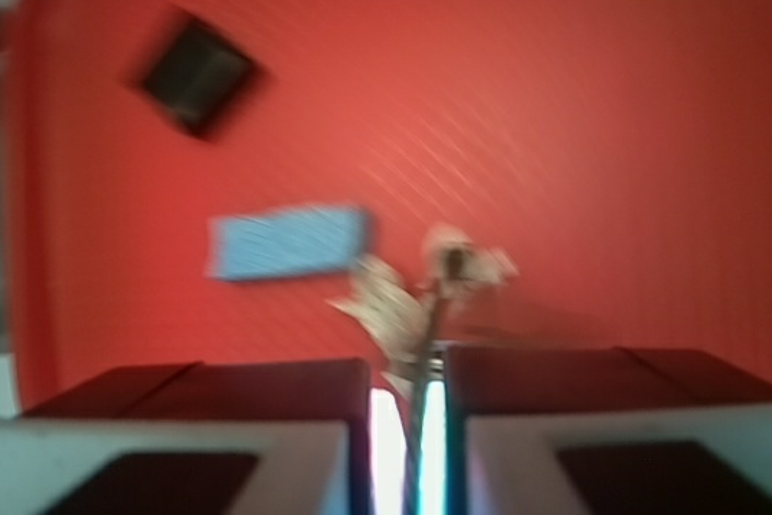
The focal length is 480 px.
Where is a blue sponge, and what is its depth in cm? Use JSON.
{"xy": [291, 242], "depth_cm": 21.1}
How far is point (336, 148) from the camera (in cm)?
22.7
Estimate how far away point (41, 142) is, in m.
0.255
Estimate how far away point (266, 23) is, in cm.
23.6
